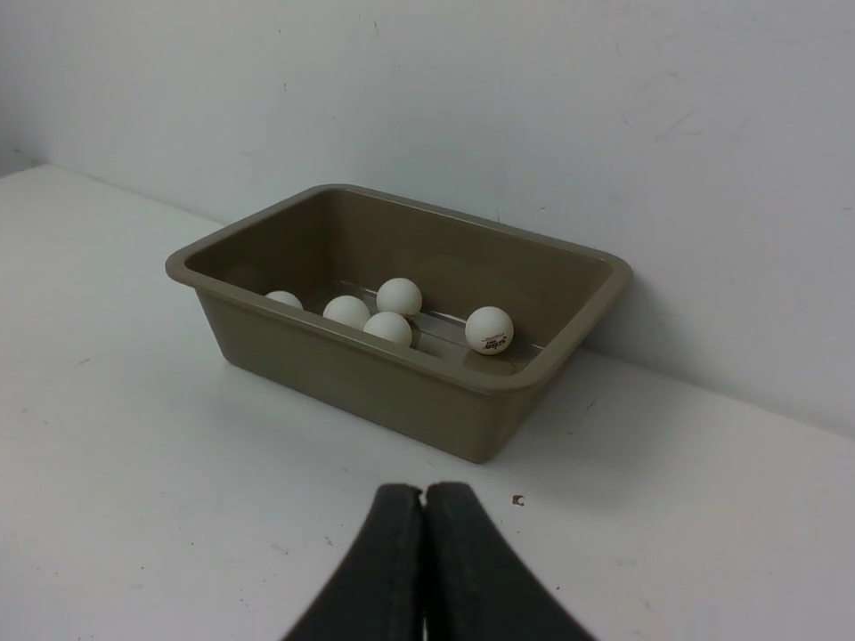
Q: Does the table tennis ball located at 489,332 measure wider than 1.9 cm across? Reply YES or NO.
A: YES.
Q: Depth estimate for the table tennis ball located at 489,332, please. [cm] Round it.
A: 66 cm.
